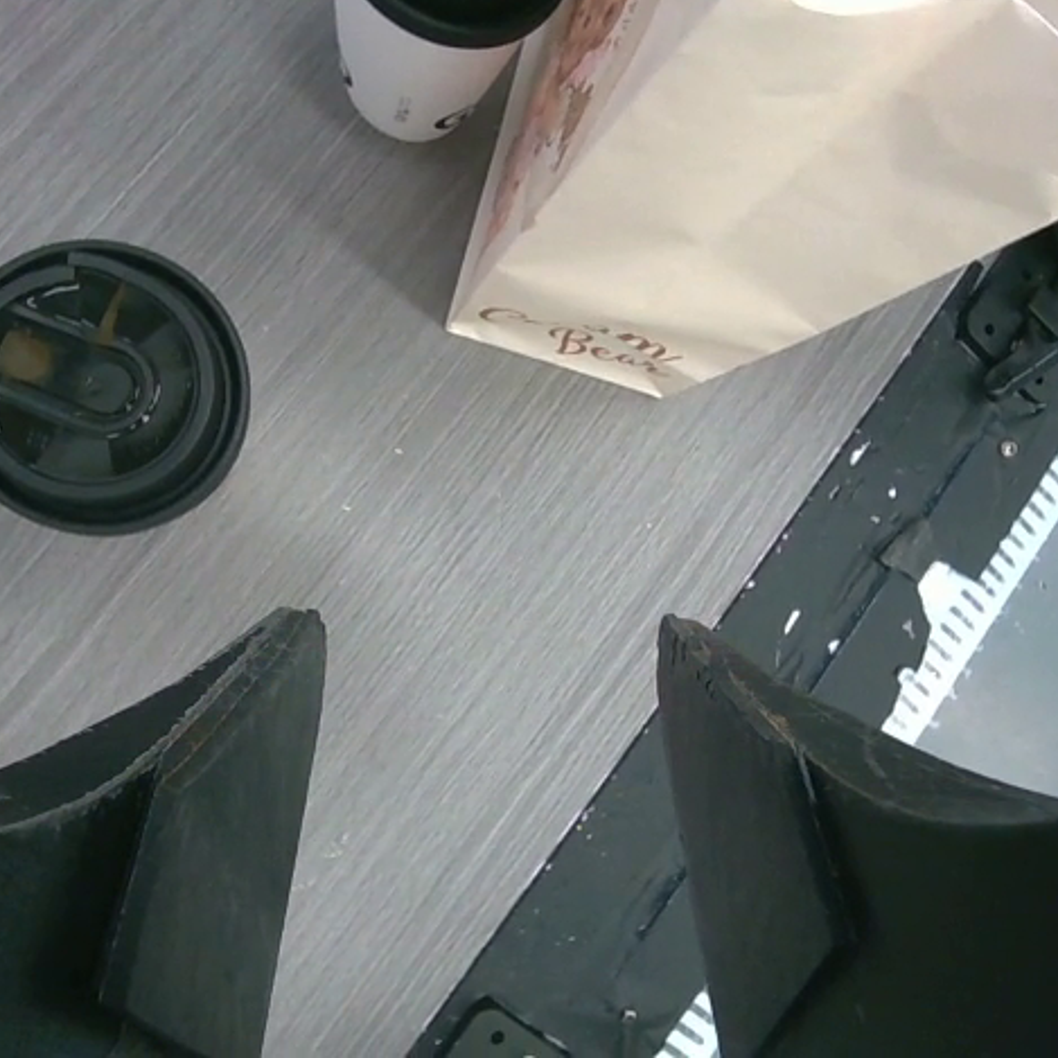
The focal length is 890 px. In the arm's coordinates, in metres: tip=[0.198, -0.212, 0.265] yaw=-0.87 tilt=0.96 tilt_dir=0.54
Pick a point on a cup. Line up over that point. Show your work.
Cup: pixel (427, 41)
Going straight down, the gripper lands at: (364, 596)
Error right in the picture ≈ 0.010 m
Error up in the picture ≈ 0.190 m
Picture right, in the arm's axes = (cos(yaw), sin(yaw)) = (cos(-0.87), sin(-0.87)) = (0.645, -0.764)
Picture up, in the arm's axes = (-sin(yaw), cos(yaw)) = (0.764, 0.645)
Move = error right * picture right + error up * picture up = 0.010 * (0.645, -0.764) + 0.190 * (0.764, 0.645) = (0.152, 0.115) m
Goal = tip + move = (0.198, -0.212) + (0.152, 0.115) = (0.350, -0.097) m
Distance to move = sqrt(0.152^2 + 0.115^2) = 0.191 m
Lined up before the move (within 0.02 m)? 0.191 >= 0.02, so no
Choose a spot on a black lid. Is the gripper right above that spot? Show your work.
Black lid: pixel (91, 371)
Going straight down, the gripper lands at: (364, 596)
Error right in the picture ≈ -0.090 m
Error up in the picture ≈ 0.068 m
Picture right, in the arm's axes = (cos(yaw), sin(yaw)) = (cos(-0.87), sin(-0.87)) = (0.645, -0.764)
Picture up, in the arm's axes = (-sin(yaw), cos(yaw)) = (0.764, 0.645)
Move = error right * picture right + error up * picture up = -0.090 * (0.645, -0.764) + 0.068 * (0.764, 0.645) = (-0.006, 0.113) m
Goal = tip + move = (0.198, -0.212) + (-0.006, 0.113) = (0.192, -0.099) m
Distance to move = sqrt((-0.006)^2 + 0.113^2) = 0.113 m
Lined up (within 0.02 m)? 0.113 >= 0.02, so no
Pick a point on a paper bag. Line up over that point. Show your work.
Paper bag: pixel (743, 156)
Going straight down, the gripper lands at: (364, 596)
Error right in the picture ≈ 0.072 m
Error up in the picture ≈ 0.108 m
Picture right, in the arm's axes = (cos(yaw), sin(yaw)) = (cos(-0.87), sin(-0.87)) = (0.645, -0.764)
Picture up, in the arm's axes = (-sin(yaw), cos(yaw)) = (0.764, 0.645)
Move = error right * picture right + error up * picture up = 0.072 * (0.645, -0.764) + 0.108 * (0.764, 0.645) = (0.129, 0.015) m
Goal = tip + move = (0.198, -0.212) + (0.129, 0.015) = (0.327, -0.197) m
Distance to move = sqrt(0.129^2 + 0.015^2) = 0.130 m
Lined up before the move (within 0.02 m)? 0.130 >= 0.02, so no
